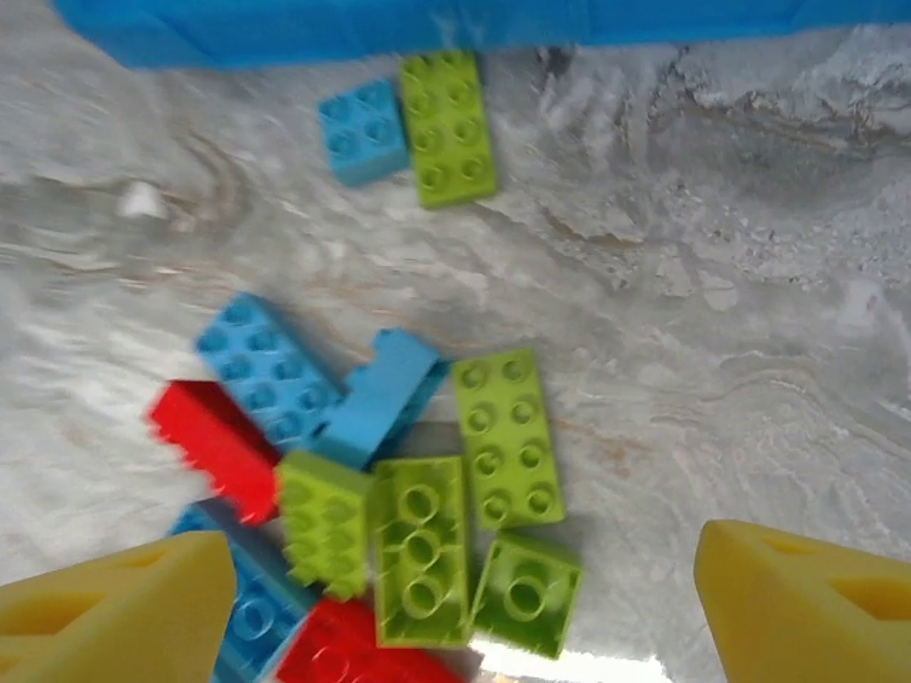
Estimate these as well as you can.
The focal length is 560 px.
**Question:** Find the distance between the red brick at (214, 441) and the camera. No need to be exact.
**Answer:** about 21 cm

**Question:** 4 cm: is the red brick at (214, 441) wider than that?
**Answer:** no

